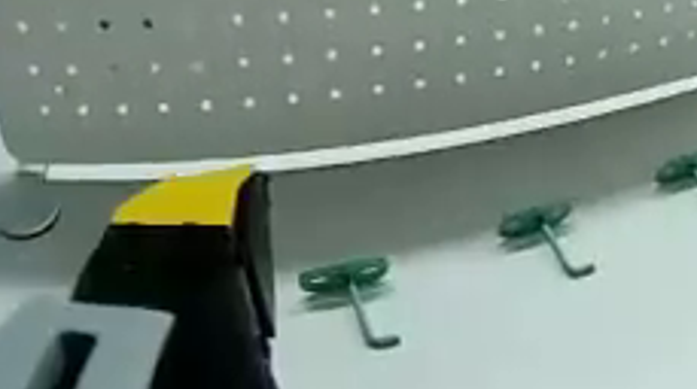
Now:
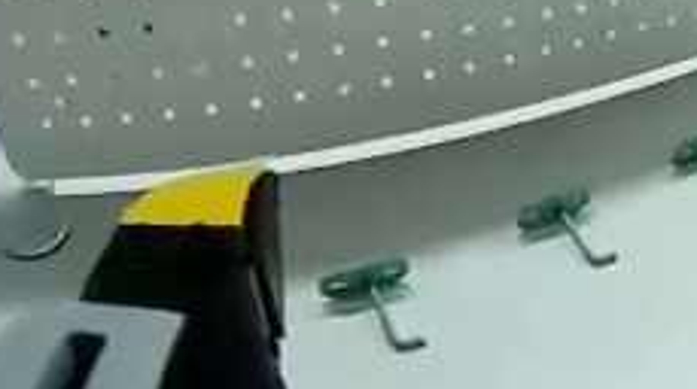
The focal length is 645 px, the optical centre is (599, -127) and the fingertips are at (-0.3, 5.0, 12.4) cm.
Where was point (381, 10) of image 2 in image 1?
[376, 18]
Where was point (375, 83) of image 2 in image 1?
[367, 89]
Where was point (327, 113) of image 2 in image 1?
[318, 116]
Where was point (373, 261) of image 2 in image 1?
[352, 260]
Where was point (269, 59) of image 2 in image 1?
[264, 60]
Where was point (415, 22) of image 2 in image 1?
[409, 32]
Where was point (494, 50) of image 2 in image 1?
[485, 62]
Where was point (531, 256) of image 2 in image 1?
[512, 265]
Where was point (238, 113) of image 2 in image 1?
[232, 111]
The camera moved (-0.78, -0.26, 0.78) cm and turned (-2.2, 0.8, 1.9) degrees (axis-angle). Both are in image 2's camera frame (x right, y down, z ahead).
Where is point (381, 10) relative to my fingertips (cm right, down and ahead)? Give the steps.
Match in image 1: (376, 18)
Lens distortion: too large to triangulate
Estimated depth ≈ 32.9 cm
Right of the camera ≈ -11.8 cm
Down from the camera ≈ 7.4 cm
From the fingertips = (right, down, depth) - fingertips = (-11.8, 7.4, 32.9) - (-0.3, 5.0, 12.4) = (-11.5, 2.4, 20.5) cm
If I closed now, would that point be between the fingertips? no
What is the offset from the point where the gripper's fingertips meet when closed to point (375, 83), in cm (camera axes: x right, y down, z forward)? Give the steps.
Match in image 1: (367, 89)
Lens distortion: too large to triangulate
Estimated depth ≈ 33.5 cm
Right of the camera ≈ -12.6 cm
Down from the camera ≈ 11.9 cm
From the fingertips = (right, down, depth) - fingertips = (-12.6, 11.9, 33.5) - (-0.3, 5.0, 12.4) = (-12.3, 6.9, 21.1) cm
If I closed now, would that point be between the fingertips? no
